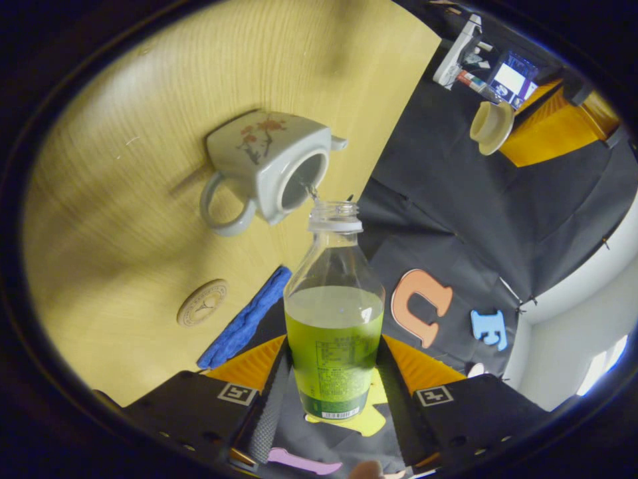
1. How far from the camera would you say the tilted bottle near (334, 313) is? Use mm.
104 mm
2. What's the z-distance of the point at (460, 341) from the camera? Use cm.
77.1 cm
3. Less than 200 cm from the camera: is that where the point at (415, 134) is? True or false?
true
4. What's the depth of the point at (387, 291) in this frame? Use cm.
78.4 cm
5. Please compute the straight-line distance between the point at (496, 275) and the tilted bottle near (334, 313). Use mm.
1396 mm
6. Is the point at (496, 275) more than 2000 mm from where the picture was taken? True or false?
false
